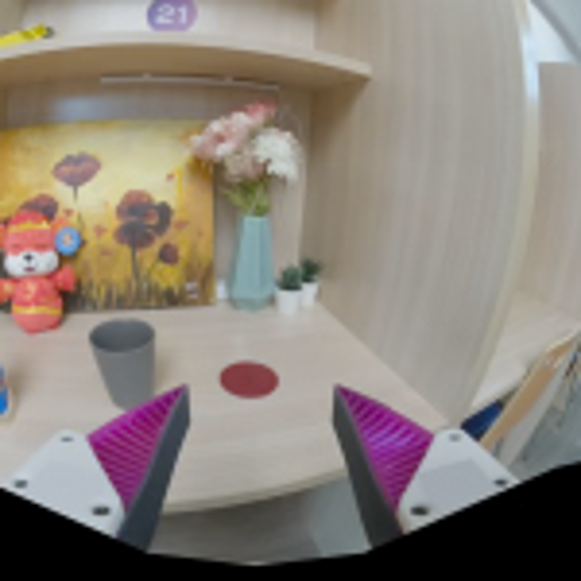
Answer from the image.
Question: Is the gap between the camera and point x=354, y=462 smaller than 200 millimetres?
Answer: Yes.

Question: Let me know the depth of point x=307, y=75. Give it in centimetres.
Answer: Roughly 57 centimetres.

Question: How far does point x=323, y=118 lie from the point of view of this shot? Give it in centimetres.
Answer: Roughly 70 centimetres.

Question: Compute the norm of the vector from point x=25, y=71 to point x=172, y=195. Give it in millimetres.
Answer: Roughly 418 millimetres.

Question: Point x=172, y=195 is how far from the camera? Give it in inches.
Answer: Roughly 25 inches.

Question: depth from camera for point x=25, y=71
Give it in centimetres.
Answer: Roughly 37 centimetres.

